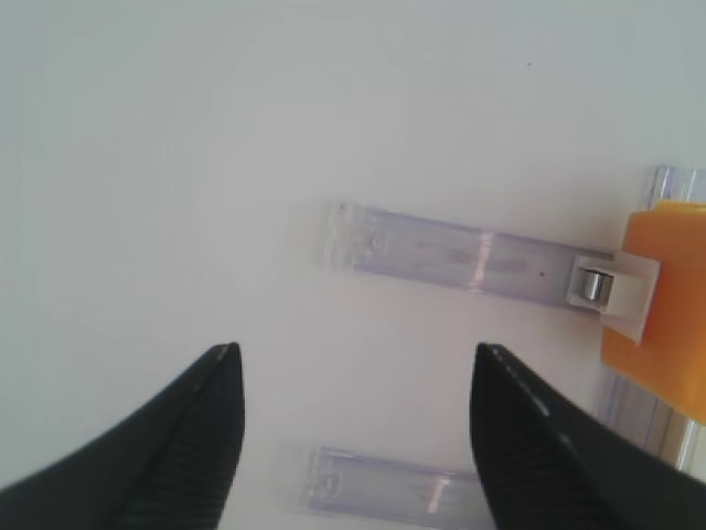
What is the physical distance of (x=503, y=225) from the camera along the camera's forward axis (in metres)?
0.295

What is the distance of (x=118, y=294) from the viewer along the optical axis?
29.9 cm

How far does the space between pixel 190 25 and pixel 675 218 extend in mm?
256

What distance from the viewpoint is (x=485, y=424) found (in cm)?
10.8

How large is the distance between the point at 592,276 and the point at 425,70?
13.7 centimetres

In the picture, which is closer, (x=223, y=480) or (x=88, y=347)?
(x=223, y=480)

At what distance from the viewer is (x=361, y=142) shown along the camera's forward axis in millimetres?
291

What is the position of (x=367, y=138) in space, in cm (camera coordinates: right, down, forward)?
(0.7, -5.6, 29.1)

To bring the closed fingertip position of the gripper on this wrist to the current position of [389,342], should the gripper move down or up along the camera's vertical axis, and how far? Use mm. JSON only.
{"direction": "down", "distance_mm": 28}

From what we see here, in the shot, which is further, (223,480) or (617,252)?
(617,252)

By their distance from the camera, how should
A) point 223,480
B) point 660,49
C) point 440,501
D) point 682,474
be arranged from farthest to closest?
point 440,501 > point 660,49 > point 223,480 > point 682,474

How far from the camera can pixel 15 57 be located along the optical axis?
0.287 meters

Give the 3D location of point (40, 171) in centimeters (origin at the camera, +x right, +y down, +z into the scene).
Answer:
(-16.8, -3.8, 29.2)

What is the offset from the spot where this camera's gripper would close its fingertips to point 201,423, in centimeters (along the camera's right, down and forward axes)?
(-2.7, 0.2, -3.0)

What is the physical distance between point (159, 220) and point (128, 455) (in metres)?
0.237

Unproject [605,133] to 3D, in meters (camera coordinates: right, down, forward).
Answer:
(0.134, -0.058, 0.290)

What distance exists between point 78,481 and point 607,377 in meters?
0.298

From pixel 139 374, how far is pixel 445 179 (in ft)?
0.658

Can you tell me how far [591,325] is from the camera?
0.301 m

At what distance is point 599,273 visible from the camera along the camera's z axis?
0.273 meters

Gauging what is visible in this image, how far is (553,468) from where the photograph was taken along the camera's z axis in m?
0.078

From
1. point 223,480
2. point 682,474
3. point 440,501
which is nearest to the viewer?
point 682,474

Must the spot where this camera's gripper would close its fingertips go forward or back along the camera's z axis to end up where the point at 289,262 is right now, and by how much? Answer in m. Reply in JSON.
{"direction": "forward", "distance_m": 0.176}

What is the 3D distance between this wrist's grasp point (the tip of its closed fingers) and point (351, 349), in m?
0.184

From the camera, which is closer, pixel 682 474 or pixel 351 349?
pixel 682 474

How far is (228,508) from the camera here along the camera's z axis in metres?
0.311

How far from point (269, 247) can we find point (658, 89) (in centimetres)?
22.3
